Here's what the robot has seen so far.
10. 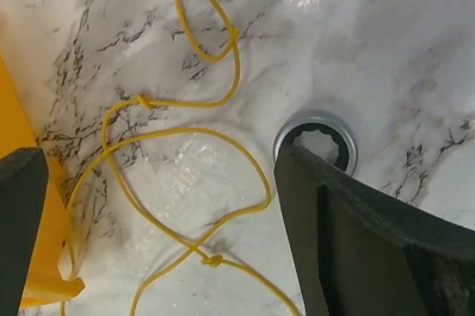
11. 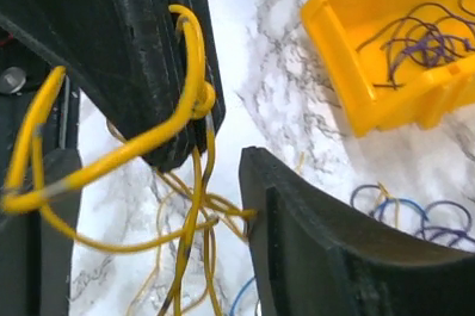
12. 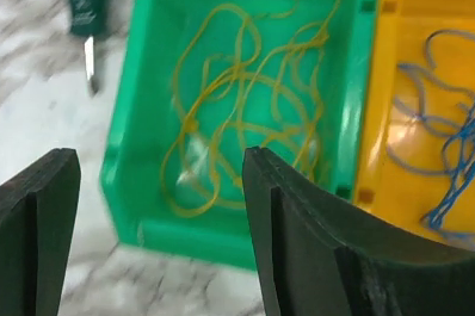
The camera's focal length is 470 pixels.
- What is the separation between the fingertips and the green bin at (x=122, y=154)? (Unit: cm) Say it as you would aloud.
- Nine centimetres
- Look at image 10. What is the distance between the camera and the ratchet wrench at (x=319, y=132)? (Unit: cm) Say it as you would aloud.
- Nineteen centimetres
